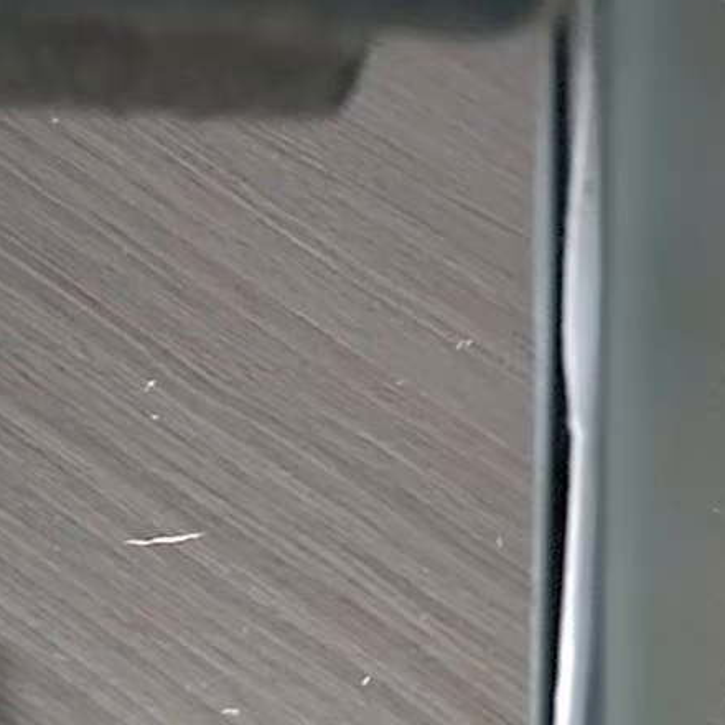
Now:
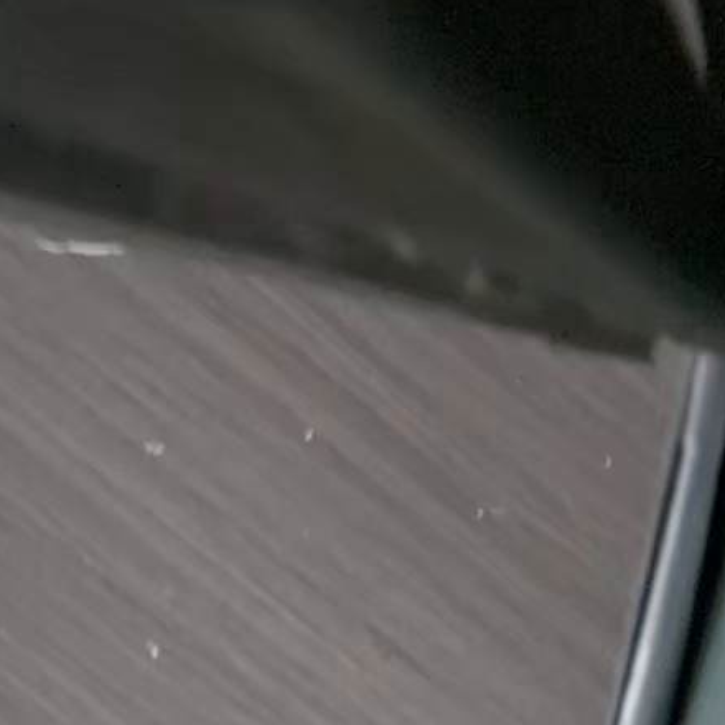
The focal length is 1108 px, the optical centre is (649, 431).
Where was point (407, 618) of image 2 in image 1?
out of view
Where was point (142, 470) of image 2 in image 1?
out of view
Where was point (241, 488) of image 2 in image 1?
out of view
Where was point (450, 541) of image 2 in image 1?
out of view
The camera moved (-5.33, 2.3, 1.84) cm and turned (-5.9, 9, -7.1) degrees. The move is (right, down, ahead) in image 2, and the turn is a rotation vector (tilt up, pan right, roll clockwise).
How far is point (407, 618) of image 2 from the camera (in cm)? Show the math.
In image 1: out of view, so can't triangulate
Estimated depth: about 32.3 cm
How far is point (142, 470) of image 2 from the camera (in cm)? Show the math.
In image 1: out of view, so can't triangulate
Estimated depth: about 31.2 cm
